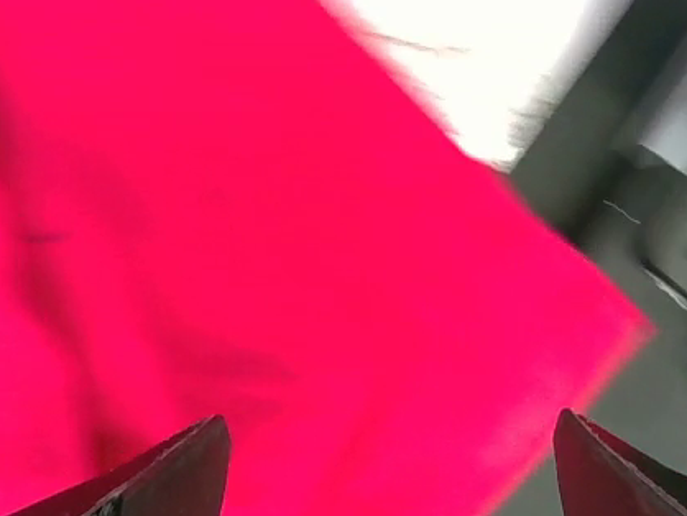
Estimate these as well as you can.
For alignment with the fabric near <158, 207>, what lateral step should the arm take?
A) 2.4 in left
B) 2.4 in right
A)
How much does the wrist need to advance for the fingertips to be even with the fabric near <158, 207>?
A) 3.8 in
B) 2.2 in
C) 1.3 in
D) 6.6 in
B)
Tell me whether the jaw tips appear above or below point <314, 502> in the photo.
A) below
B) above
B)
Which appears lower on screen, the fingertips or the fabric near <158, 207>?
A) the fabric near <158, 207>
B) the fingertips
B)
